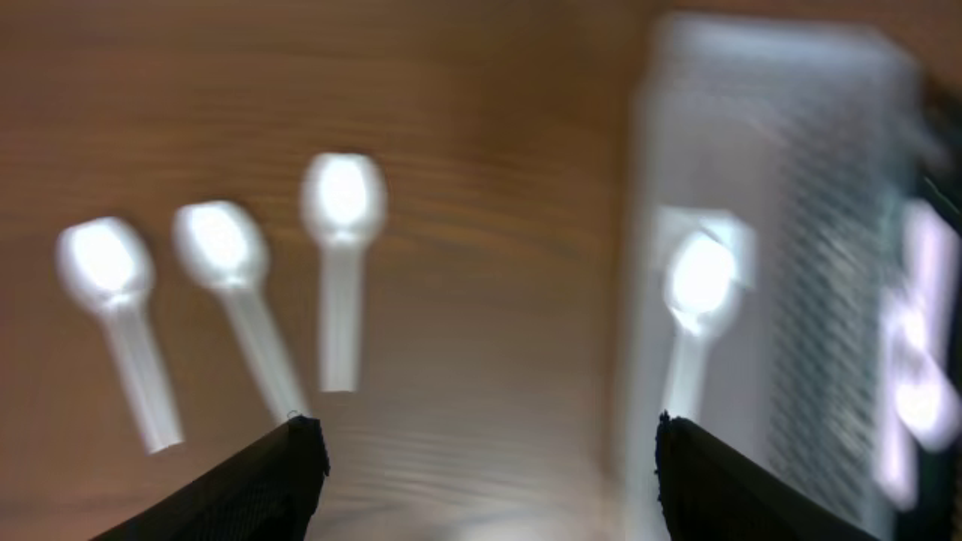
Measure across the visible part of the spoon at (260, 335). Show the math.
True size: about 16.7 cm
Edges: (200, 203), (295, 411)
Size in pixels = sqrt((295 - 200)^2 + (411 - 203)^2) = 229 px
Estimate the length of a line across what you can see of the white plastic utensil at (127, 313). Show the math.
True size: about 15.7 cm
Edges: (84, 224), (178, 415)
Size in pixels = sqrt((178 - 84)^2 + (415 - 224)^2) = 213 px
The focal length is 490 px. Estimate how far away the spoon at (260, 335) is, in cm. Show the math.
Distance from the camera = focal length * true size / size in pixels = 490 * 16.7 / 229 = 35.7 cm
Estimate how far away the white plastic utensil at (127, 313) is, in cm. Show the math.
Distance from the camera = focal length * true size / size in pixels = 490 * 15.7 / 213 = 36.1 cm
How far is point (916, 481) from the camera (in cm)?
34.0
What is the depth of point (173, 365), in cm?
35.0
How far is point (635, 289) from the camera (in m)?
0.352
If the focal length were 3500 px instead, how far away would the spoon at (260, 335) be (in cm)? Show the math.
Distance from the camera = focal length * true size / size in pixels = 3500 * 16.7 / 229 = 255.2 cm
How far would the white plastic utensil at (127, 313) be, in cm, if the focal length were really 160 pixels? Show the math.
Distance from the camera = focal length * true size / size in pixels = 160 * 15.7 / 213 = 11.8 cm
